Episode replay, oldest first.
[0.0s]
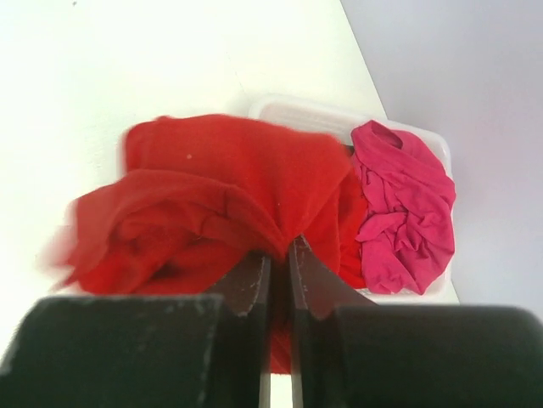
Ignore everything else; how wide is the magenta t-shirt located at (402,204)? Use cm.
Around 12.7 centimetres, I'd say.
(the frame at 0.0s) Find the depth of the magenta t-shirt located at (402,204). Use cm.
49.0 centimetres, roughly.
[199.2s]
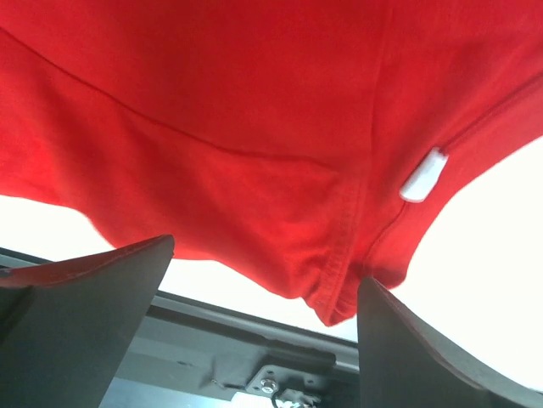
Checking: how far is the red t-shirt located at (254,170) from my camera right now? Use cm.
16.5 centimetres from the camera.
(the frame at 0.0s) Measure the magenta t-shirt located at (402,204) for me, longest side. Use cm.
Best guess, 23.4 centimetres.
